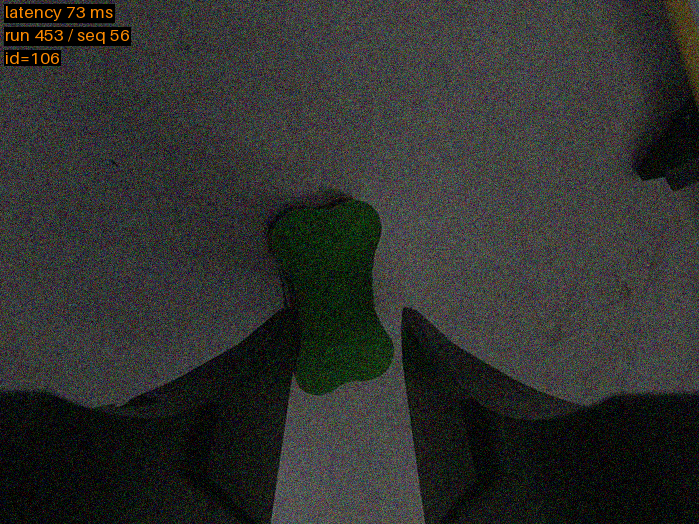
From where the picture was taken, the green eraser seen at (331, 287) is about 15.1 centimeters away.
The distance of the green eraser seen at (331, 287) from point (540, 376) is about 14.1 centimeters.
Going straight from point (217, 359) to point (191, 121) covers 8.5 centimeters.
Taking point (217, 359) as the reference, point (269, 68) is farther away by 4.6 centimeters.
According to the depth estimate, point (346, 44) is 15.0 centimeters from the camera.
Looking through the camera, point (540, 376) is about 22.7 centimeters away.
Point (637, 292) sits 23.4 centimeters from the camera.
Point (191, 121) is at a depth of 14.1 centimeters.
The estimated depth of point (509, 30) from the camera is 16.8 centimeters.
